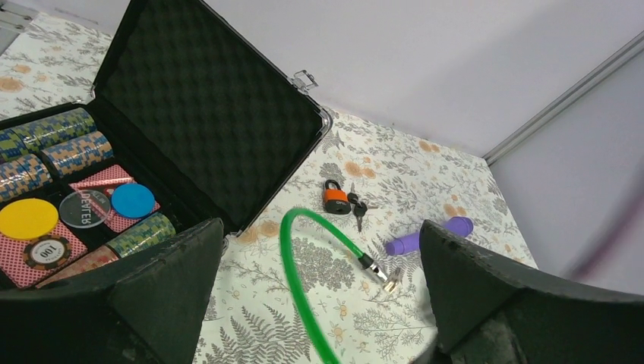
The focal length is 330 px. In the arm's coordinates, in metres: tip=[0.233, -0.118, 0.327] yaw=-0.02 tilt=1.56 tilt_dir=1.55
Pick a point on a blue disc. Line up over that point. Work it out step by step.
Blue disc: pixel (133, 197)
Spot straight below the gripper: (197, 360)
Error right in the picture ≈ -0.127 m
Error up in the picture ≈ 0.172 m
Picture right, in the arm's axes = (cos(yaw), sin(yaw)) = (cos(-0.02), sin(-0.02)) = (1.000, -0.020)
Picture up, in the arm's axes = (-sin(yaw), cos(yaw)) = (0.020, 1.000)
Move = error right × picture right + error up × picture up = -0.127 × (1.000, -0.020) + 0.172 × (0.020, 1.000) = (-0.124, 0.175) m
Goal = tip + move = (0.233, -0.118) + (-0.124, 0.175) = (0.109, 0.057) m
Distance to move = √((-0.124)² + 0.175²) = 0.214 m
Lined up before moving (within 0.02 m)? 0.214 ≥ 0.02, so no
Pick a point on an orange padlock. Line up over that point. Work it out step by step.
Orange padlock: pixel (336, 200)
Spot straight below the gripper: (197, 360)
Error right in the picture ≈ 0.174 m
Error up in the picture ≈ 0.271 m
Picture right, in the arm's axes = (cos(yaw), sin(yaw)) = (cos(-0.02), sin(-0.02)) = (1.000, -0.020)
Picture up, in the arm's axes = (-sin(yaw), cos(yaw)) = (0.020, 1.000)
Move = error right × picture right + error up × picture up = 0.174 × (1.000, -0.020) + 0.271 × (0.020, 1.000) = (0.179, 0.268) m
Goal = tip + move = (0.233, -0.118) + (0.179, 0.268) = (0.412, 0.150) m
Distance to move = √(0.179² + 0.268²) = 0.322 m
Lined up before moving (within 0.02 m)? 0.322 ≥ 0.02, so no
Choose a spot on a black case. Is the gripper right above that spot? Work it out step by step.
Black case: pixel (211, 125)
Spot straight below the gripper: (197, 360)
Error right in the picture ≈ -0.063 m (measured in the arm's xy plane; from this camera angle, the point appears right of the landing spot)
Error up in the picture ≈ 0.248 m
Picture right, in the arm's axes = (cos(yaw), sin(yaw)) = (cos(-0.02), sin(-0.02)) = (1.000, -0.020)
Picture up, in the arm's axes = (-sin(yaw), cos(yaw)) = (0.020, 1.000)
Move = error right × picture right + error up × picture up = -0.063 × (1.000, -0.020) + 0.248 × (0.020, 1.000) = (-0.058, 0.249) m
Goal = tip + move = (0.233, -0.118) + (-0.058, 0.249) = (0.175, 0.131) m
Distance to move = √((-0.058)² + 0.249²) = 0.256 m
Lined up (within 0.02 m)? 0.256 ≥ 0.02, so no
